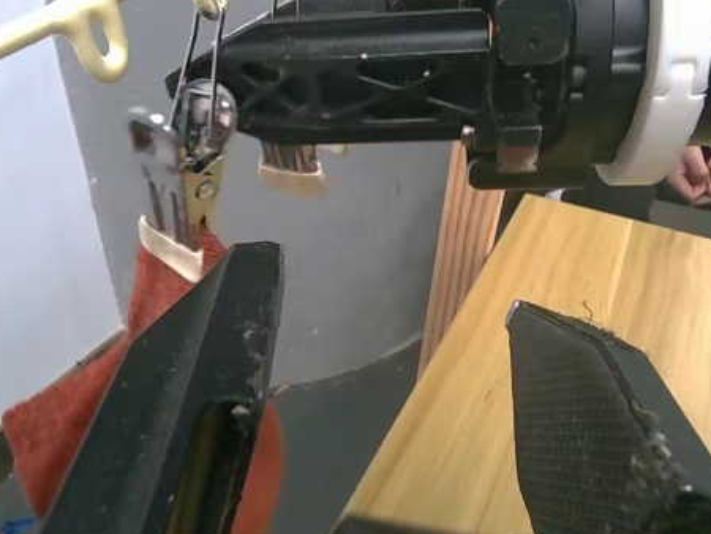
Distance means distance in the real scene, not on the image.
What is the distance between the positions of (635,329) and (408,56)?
32.1 centimetres

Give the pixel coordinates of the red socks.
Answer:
(71, 422)

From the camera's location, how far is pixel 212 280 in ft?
0.268

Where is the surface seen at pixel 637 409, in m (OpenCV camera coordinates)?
(0.032, 0.016, 0.070)

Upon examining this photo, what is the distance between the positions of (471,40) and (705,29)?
4.6 centimetres

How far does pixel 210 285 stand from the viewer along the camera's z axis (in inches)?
3.18

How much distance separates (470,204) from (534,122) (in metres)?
0.407

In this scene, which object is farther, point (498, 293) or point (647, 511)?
point (498, 293)

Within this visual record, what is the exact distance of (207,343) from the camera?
0.070 metres

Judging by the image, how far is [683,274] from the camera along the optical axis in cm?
41.9

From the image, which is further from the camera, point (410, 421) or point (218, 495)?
point (410, 421)

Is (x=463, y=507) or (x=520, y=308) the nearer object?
(x=520, y=308)

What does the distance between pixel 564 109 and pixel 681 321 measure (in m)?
0.308

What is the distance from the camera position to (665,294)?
1.337 ft

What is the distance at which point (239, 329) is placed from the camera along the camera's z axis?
2.91 inches

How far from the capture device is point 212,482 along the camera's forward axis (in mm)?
66

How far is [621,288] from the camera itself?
0.421m

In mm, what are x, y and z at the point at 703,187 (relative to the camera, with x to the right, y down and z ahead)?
(291, -67, 512)
